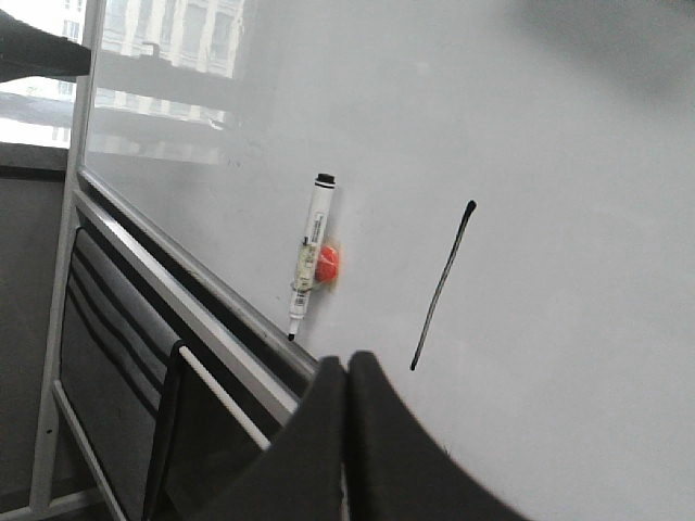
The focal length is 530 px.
Q1. How much distance separates the camera from the point at column 547, row 369, in centimetres? Number only.
A1. 28.7

Q2. Depth of the point at column 63, row 361 from the viewer, in centimetres? Number only.
A2. 95.3

Q3. Please determine whether the point at column 35, row 255 is closer to the camera than the point at column 605, row 366.
A3. no

